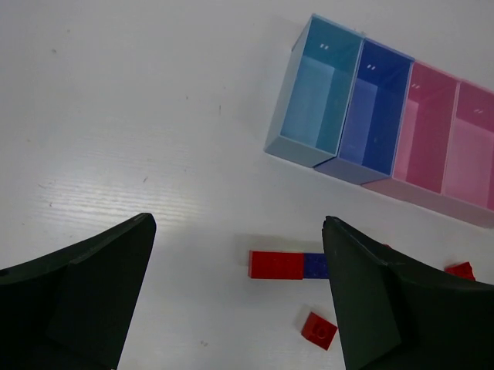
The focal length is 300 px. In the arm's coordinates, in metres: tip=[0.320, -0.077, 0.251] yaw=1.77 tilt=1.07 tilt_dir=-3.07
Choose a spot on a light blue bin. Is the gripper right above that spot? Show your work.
Light blue bin: pixel (292, 152)
Spot straight below the gripper: (199, 233)
Error right in the image: about 0.108 m
Error up in the image: about 0.102 m
Image right, in the arm's axes = (cos(yaw), sin(yaw)) = (cos(1.77), sin(1.77)) = (-0.198, 0.980)
Image up, in the arm's axes = (-sin(yaw), cos(yaw)) = (-0.980, -0.198)
Move = error right * image right + error up * image up = 0.108 * (-0.198, 0.980) + 0.102 * (-0.980, -0.198) = (-0.121, 0.086) m
Target = tip + move = (0.320, -0.077) + (-0.121, 0.086) = (0.199, 0.009) m
Distance to move = sqrt((-0.121)^2 + 0.086^2) = 0.148 m
Lined up (within 0.02 m)? 0.148 >= 0.02, so no
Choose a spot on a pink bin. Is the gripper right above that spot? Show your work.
Pink bin: pixel (401, 185)
Spot straight below the gripper: (199, 233)
Error right in the image: about 0.245 m
Error up in the image: about 0.063 m
Image right, in the arm's axes = (cos(yaw), sin(yaw)) = (cos(1.77), sin(1.77)) = (-0.198, 0.980)
Image up, in the arm's axes = (-sin(yaw), cos(yaw)) = (-0.980, -0.198)
Move = error right * image right + error up * image up = 0.245 * (-0.198, 0.980) + 0.063 * (-0.980, -0.198) = (-0.110, 0.228) m
Target = tip + move = (0.320, -0.077) + (-0.110, 0.228) = (0.210, 0.151) m
Distance to move = sqrt((-0.110)^2 + 0.228^2) = 0.253 m
Lined up (within 0.02 m)? 0.253 >= 0.02, so no
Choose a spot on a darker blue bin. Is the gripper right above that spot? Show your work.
Darker blue bin: pixel (349, 168)
Spot straight below the gripper: (199, 233)
Error right in the image: about 0.178 m
Error up in the image: about 0.081 m
Image right, in the arm's axes = (cos(yaw), sin(yaw)) = (cos(1.77), sin(1.77)) = (-0.198, 0.980)
Image up, in the arm's axes = (-sin(yaw), cos(yaw)) = (-0.980, -0.198)
Move = error right * image right + error up * image up = 0.178 * (-0.198, 0.980) + 0.081 * (-0.980, -0.198) = (-0.115, 0.158) m
Target = tip + move = (0.320, -0.077) + (-0.115, 0.158) = (0.205, 0.081) m
Distance to move = sqrt((-0.115)^2 + 0.158^2) = 0.195 m
Lined up (within 0.02 m)? 0.195 >= 0.02, so no
